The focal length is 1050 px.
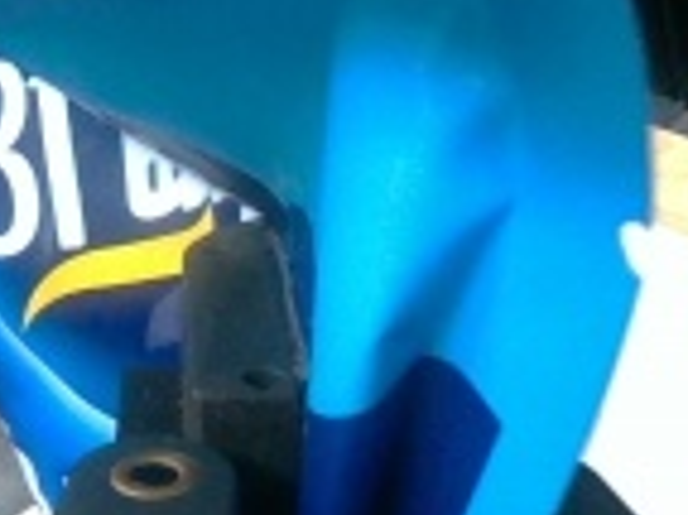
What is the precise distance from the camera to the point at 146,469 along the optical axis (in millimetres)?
73

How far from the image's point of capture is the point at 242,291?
0.326 feet

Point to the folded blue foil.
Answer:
(406, 170)

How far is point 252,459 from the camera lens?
82 mm

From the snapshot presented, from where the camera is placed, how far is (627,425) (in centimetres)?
45.5

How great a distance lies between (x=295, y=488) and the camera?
0.268ft
